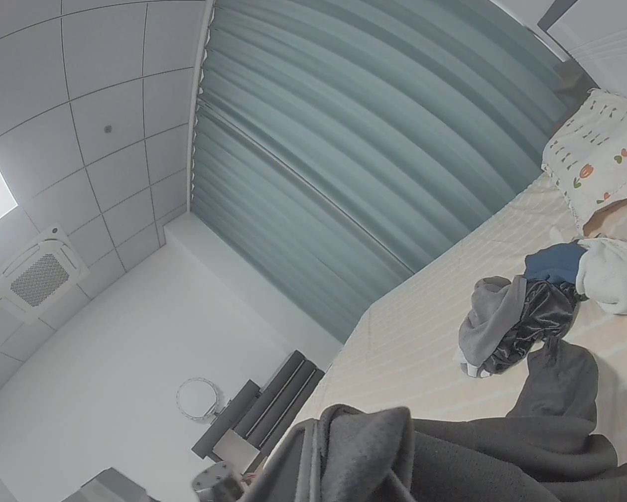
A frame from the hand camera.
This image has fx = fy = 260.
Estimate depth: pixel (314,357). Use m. 3.06 m
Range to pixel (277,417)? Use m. 2.55 m
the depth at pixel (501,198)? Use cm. 136 cm
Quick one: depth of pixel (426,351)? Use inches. 32 in
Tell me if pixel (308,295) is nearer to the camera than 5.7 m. yes
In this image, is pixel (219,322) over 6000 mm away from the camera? no
